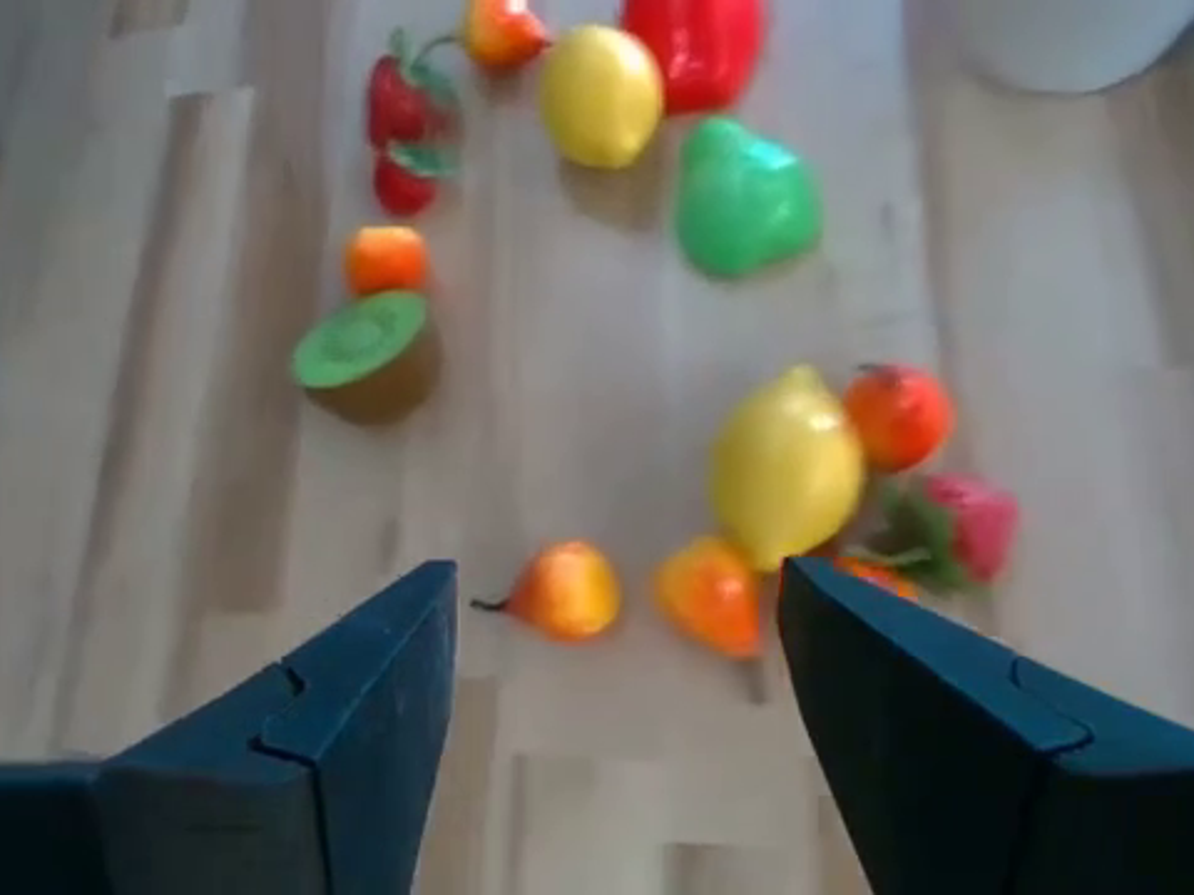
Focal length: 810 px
Query: gripper aperture needed for the orange fruit at column 710, row 597?
Result: about 1.1 in
Query: what depth is the yellow lemon at column 784, row 466 at
Result: about 8.7 in
Query: How far is the small orange pear at column 565, row 592 from where the picture was taken?
Result: about 9.3 in
